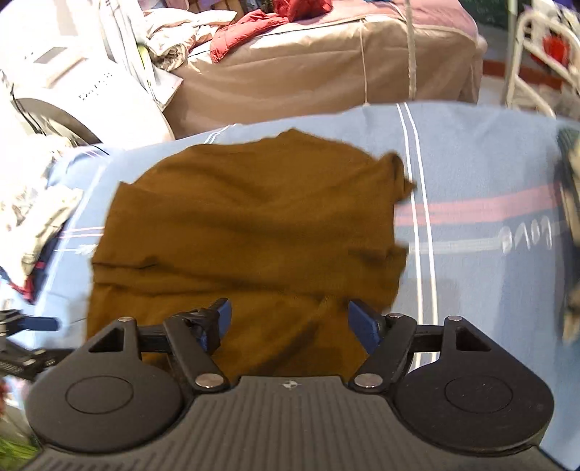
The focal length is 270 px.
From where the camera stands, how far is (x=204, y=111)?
1.106 metres

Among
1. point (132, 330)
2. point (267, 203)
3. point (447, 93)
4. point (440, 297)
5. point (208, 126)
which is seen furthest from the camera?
point (208, 126)

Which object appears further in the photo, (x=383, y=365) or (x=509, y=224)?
(x=509, y=224)

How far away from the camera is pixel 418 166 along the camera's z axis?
0.943ft

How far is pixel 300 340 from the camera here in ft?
0.700

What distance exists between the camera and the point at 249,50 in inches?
32.99

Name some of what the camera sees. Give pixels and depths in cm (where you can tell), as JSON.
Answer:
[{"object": "covered beige mattress", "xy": [326, 68], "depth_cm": 87.9}, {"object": "white appliance", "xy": [72, 94]}]

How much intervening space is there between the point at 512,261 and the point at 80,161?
0.965m

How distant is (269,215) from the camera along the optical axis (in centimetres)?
27.6

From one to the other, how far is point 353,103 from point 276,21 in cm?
47.1

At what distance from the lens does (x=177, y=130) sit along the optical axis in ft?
3.988

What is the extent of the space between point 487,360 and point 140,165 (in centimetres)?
56.5

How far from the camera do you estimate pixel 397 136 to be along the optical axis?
32.2cm

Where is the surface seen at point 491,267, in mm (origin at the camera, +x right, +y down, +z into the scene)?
(194, 30, 207)

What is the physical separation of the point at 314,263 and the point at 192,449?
21.6 centimetres

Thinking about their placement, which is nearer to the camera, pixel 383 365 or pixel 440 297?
pixel 383 365

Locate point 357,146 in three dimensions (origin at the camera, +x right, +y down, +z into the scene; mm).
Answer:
(86, -117, 328)

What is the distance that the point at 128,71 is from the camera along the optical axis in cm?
81.5
